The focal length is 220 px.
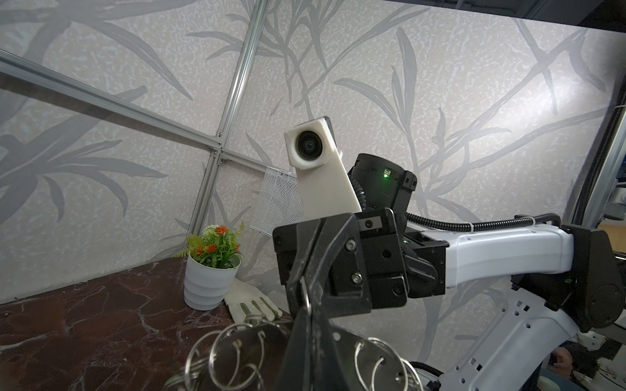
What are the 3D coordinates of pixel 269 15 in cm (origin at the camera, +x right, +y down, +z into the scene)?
(-15.1, -59.6, 78.2)

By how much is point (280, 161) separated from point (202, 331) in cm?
49.3

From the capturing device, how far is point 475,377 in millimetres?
305

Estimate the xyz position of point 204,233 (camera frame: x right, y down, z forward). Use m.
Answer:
(-0.295, 0.100, 0.605)

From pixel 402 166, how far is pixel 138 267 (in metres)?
0.800

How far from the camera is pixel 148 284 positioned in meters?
0.563

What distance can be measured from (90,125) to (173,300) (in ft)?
1.344

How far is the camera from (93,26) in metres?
0.420

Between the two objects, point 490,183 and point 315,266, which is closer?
point 315,266

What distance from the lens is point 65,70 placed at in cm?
40.1

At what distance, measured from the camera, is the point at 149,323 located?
1.505ft

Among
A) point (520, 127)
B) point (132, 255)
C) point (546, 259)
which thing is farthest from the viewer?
point (132, 255)

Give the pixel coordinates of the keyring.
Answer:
(251, 346)

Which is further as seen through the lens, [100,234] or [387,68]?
[387,68]

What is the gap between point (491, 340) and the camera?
0.314 meters

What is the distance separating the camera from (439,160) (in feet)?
2.058

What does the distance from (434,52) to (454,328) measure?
730 mm

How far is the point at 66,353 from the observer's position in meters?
0.354
